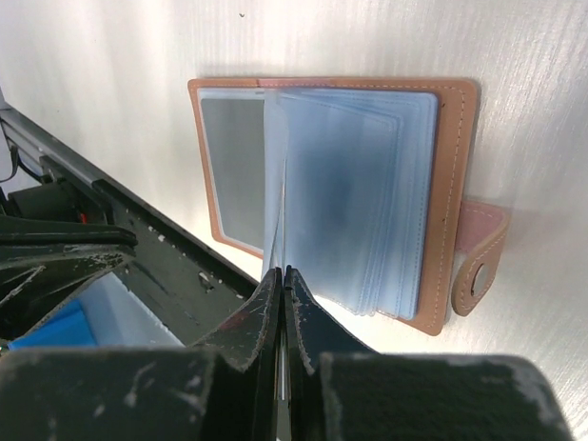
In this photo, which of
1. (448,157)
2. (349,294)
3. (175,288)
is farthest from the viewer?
(175,288)

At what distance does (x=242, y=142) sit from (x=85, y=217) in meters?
0.33

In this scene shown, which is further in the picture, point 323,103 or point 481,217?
point 323,103

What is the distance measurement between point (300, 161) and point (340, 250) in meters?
0.04

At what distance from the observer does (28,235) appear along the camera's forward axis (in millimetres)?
155

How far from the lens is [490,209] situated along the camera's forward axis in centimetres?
12.8

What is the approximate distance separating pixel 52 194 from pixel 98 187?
75 mm

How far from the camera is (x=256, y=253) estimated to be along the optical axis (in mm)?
226

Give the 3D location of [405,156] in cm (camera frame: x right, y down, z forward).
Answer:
(4.1, -2.3, 13.6)

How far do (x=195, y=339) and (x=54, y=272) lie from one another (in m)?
0.20

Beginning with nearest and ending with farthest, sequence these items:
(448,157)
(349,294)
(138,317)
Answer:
(448,157) < (349,294) < (138,317)

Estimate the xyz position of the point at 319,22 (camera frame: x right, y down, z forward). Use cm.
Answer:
(1.0, -8.0, 15.1)

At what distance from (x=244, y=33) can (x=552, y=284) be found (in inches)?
6.62

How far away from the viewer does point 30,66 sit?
0.42m

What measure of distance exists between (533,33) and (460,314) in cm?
9.9

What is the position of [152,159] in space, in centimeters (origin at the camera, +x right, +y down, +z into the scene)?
(-11.1, -4.8, 29.3)

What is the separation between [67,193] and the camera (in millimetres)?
431

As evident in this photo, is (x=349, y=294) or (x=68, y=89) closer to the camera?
(x=349, y=294)

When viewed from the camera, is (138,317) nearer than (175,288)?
No

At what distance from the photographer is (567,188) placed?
0.11 m

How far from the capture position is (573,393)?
0.433 feet

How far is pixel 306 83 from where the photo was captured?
163 millimetres

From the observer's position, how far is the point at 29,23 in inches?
14.79
